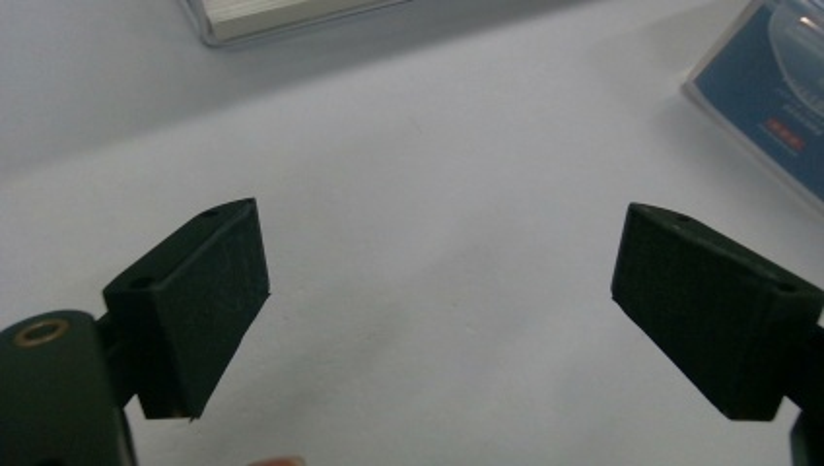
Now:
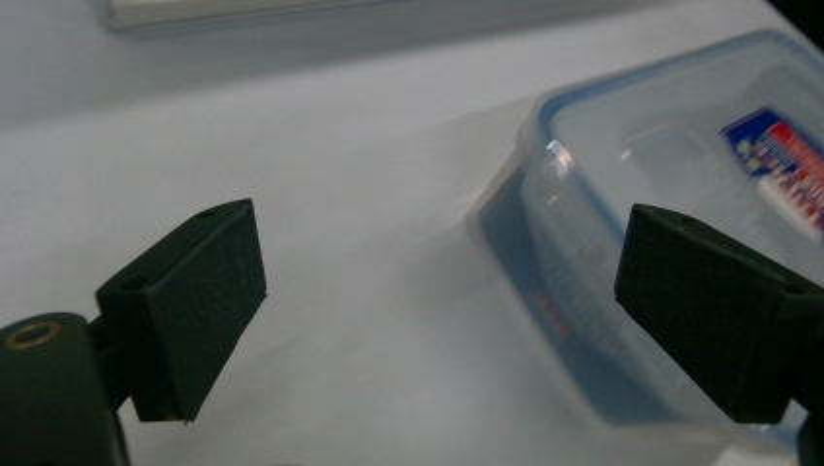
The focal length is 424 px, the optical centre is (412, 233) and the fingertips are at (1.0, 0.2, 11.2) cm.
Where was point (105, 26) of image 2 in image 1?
[203, 41]
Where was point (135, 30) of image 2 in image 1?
[231, 43]
